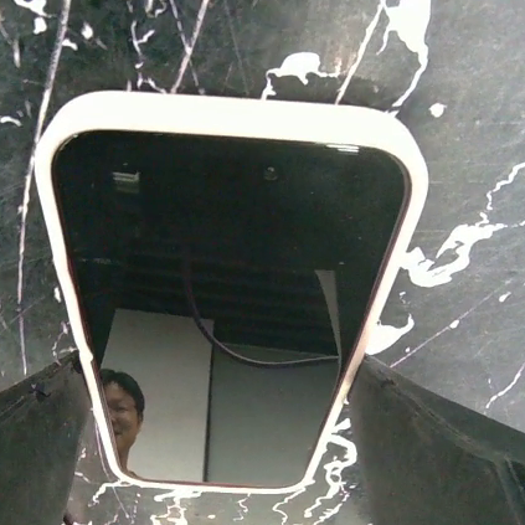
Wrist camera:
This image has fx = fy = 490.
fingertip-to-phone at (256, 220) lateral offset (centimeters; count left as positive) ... -0.9
